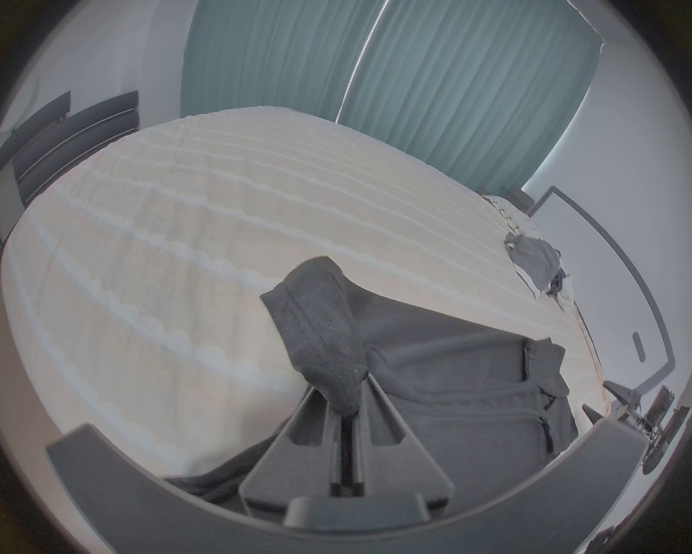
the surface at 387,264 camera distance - 24 cm.
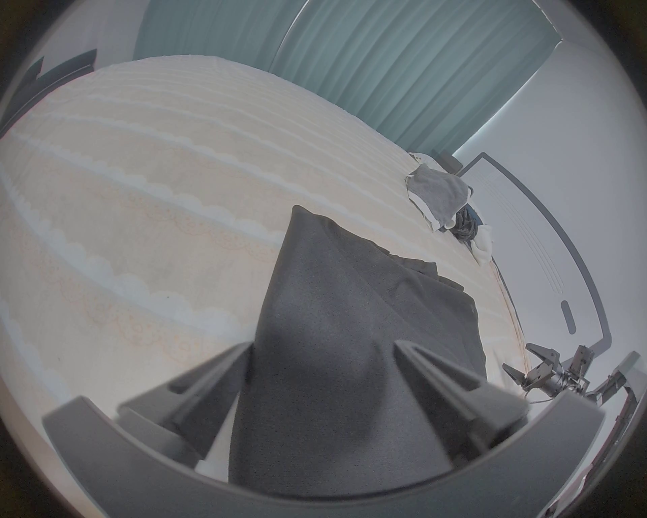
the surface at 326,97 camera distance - 107 cm.
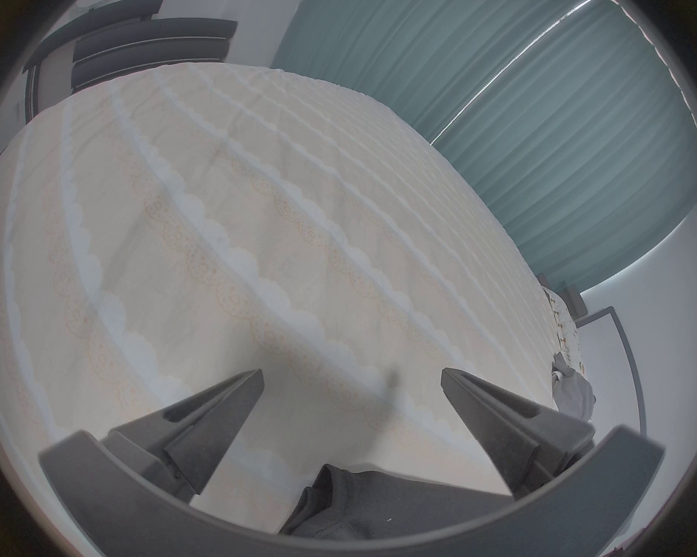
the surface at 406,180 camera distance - 32 cm.
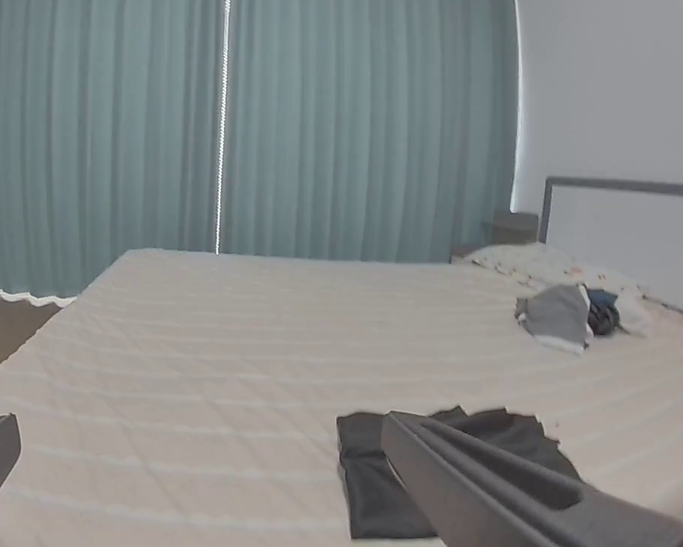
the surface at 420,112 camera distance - 206 cm.
